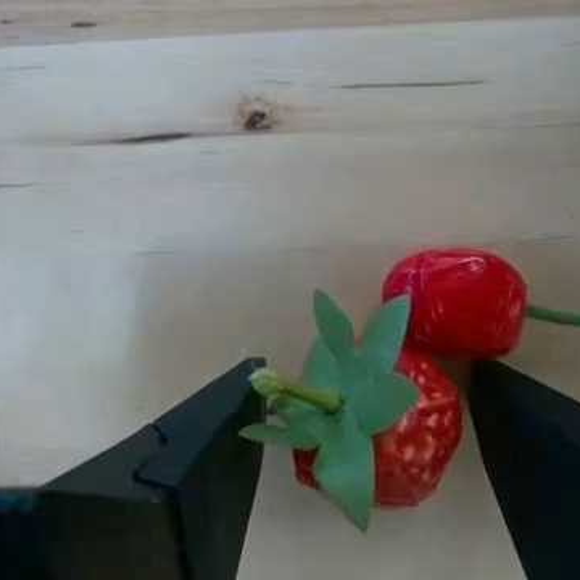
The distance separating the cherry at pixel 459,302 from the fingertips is 29 mm.
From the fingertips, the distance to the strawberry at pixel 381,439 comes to 22 mm.
